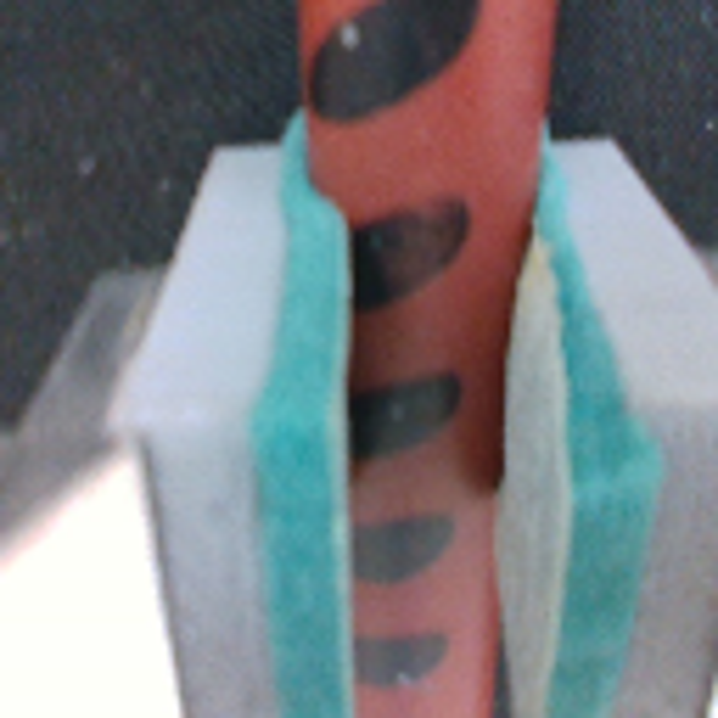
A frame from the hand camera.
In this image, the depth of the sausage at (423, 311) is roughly 79 mm.
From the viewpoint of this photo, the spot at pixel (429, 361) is 82 mm away.
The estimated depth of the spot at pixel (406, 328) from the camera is 77 mm.
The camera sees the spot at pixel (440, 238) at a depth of 76 mm.
